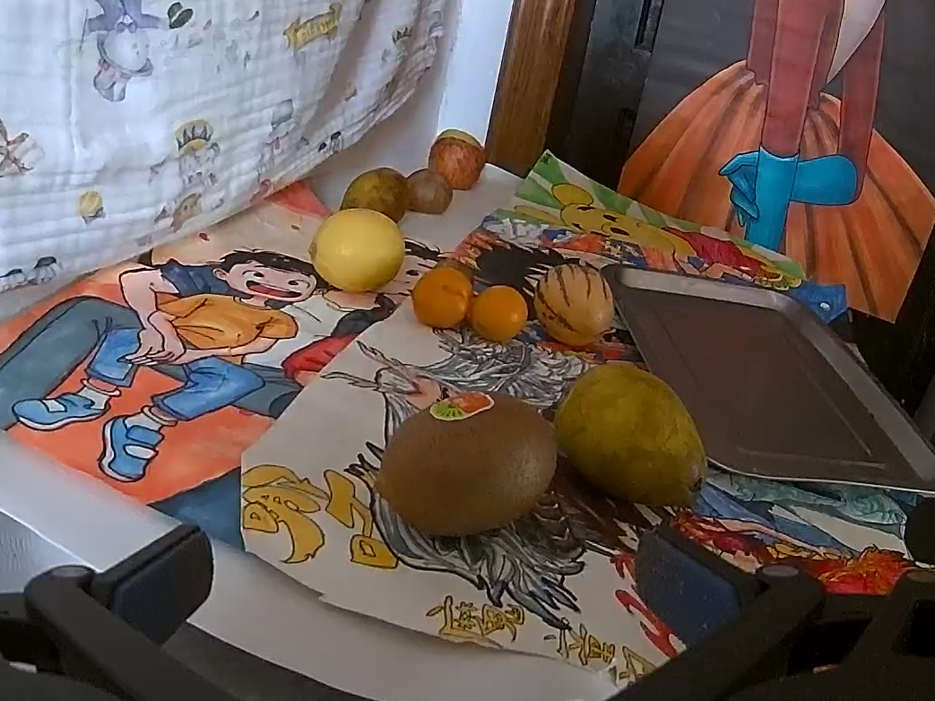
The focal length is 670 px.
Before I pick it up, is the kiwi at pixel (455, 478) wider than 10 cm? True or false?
False

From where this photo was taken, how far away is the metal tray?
40.0 cm

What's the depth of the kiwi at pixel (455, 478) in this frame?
21.7 cm

